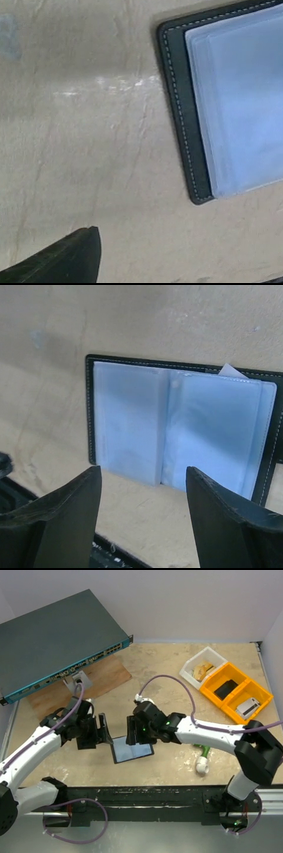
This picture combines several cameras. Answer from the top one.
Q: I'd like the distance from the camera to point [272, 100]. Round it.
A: I'd say 22 cm.
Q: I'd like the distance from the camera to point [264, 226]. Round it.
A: I'd say 27 cm.
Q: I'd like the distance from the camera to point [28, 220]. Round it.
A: I'd say 22 cm.
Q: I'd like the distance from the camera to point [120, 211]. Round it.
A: I'd say 23 cm.
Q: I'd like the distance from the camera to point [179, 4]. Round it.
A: I'd say 19 cm.
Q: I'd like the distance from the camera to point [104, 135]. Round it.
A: I'd say 21 cm.
